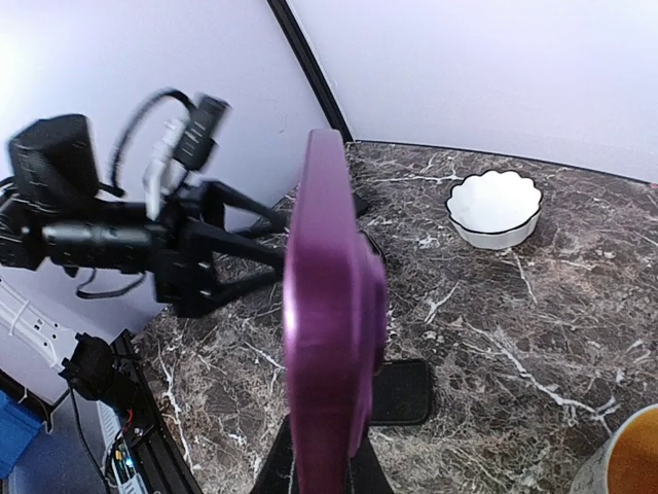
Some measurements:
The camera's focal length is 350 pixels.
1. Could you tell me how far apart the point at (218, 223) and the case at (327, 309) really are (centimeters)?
27.8 cm.
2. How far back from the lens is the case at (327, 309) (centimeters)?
3.9 cm.
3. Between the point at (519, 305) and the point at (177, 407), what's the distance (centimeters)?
49.1 cm.
